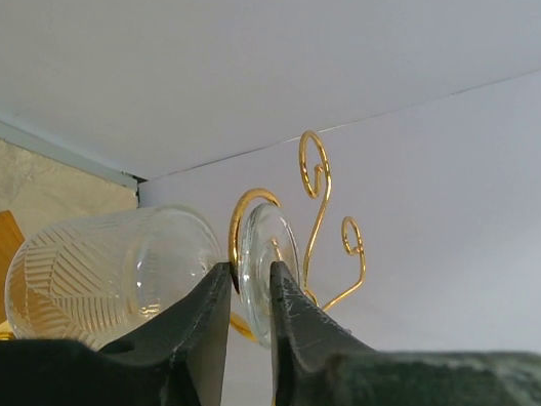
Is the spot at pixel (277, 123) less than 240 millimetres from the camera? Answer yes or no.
no
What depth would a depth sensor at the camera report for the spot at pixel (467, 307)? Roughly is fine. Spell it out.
five hundred twenty-one millimetres
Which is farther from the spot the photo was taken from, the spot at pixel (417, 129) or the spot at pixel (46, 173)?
the spot at pixel (417, 129)
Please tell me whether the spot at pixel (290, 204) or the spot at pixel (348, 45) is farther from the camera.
the spot at pixel (290, 204)
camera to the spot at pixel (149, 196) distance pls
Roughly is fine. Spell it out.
six hundred ninety-seven millimetres
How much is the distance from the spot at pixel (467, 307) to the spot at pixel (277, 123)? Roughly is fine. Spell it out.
three hundred sixty-three millimetres
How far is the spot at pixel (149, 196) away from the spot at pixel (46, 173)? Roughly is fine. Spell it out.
two hundred sixteen millimetres
